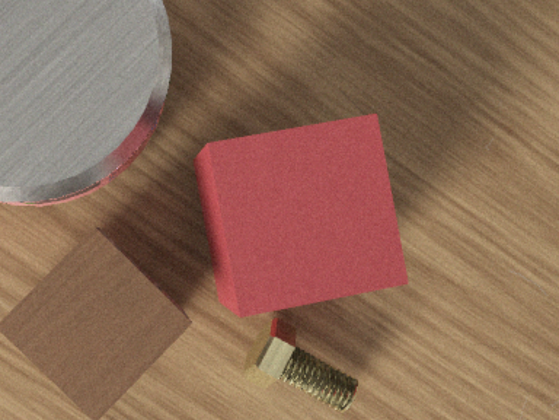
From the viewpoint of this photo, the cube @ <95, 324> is 20.1 cm away.
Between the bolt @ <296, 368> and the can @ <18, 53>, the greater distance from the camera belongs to the bolt.
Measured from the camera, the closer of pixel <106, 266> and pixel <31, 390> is pixel <106, 266>.
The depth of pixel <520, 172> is 26.7 cm.
